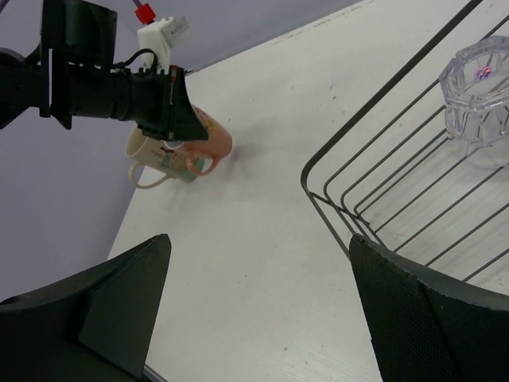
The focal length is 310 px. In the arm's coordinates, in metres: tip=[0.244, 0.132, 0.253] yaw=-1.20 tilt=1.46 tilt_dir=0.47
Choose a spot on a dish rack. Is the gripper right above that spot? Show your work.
Dish rack: pixel (428, 198)
Where the gripper would land: (415, 311)
Offset right in the image ≈ 0.042 m
Offset up in the image ≈ 0.114 m
Image right, in the arm's axes = (cos(yaw), sin(yaw)) = (cos(-1.20), sin(-1.20)) = (0.362, -0.932)
Image up, in the arm's axes = (-sin(yaw), cos(yaw)) = (0.932, 0.362)
Move = offset right × image right + offset up × image up = 0.042 × (0.362, -0.932) + 0.114 × (0.932, 0.362) = (0.121, 0.002) m
Goal = tip + move = (0.244, 0.132) + (0.121, 0.002) = (0.365, 0.134) m
Distance to move = √(0.121² + 0.002²) = 0.121 m
Lined up (within 0.02 m)? 0.121 ≥ 0.02, so no
